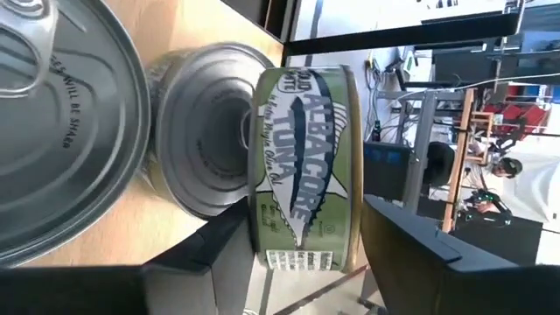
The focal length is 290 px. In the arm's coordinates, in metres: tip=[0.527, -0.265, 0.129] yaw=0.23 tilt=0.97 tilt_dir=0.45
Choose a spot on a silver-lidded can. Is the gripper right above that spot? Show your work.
Silver-lidded can: at (197, 131)
Spot straight below the gripper: (240, 190)
Offset right in the image ≈ -0.024 m
Offset up in the image ≈ 0.029 m
Image right, in the arm's axes = (cos(yaw), sin(yaw)) = (cos(0.23), sin(0.23)) = (0.974, 0.228)
Image up, in the arm's axes = (-sin(yaw), cos(yaw)) = (-0.228, 0.974)
Move = offset right * image right + offset up * image up = -0.024 * (0.974, 0.228) + 0.029 * (-0.228, 0.974) = (-0.030, 0.023) m
Goal = tip + move = (0.527, -0.265) + (-0.030, 0.023) = (0.497, -0.242) m
Length of the move = sqrt((-0.030)^2 + 0.023^2) = 0.038 m
Lined up (within 0.02 m)? 0.038 >= 0.02, so no
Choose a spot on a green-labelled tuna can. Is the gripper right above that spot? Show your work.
Green-labelled tuna can: at (301, 157)
Spot straight below the gripper: (240, 190)
Offset right in the image ≈ -0.015 m, after correcting for the viewing angle (in raw pixels, the point is right of the landing spot)
Offset up in the image ≈ 0.022 m
Image right, in the arm's axes = (cos(yaw), sin(yaw)) = (cos(0.23), sin(0.23)) = (0.974, 0.228)
Image up, in the arm's axes = (-sin(yaw), cos(yaw)) = (-0.228, 0.974)
Move = offset right * image right + offset up * image up = -0.015 * (0.974, 0.228) + 0.022 * (-0.228, 0.974) = (-0.020, 0.018) m
Goal = tip + move = (0.527, -0.265) + (-0.020, 0.018) = (0.507, -0.247) m
Length of the move = sqrt((-0.020)^2 + 0.018^2) = 0.027 m
Lined up (within 0.02 m)? 0.027 >= 0.02, so no
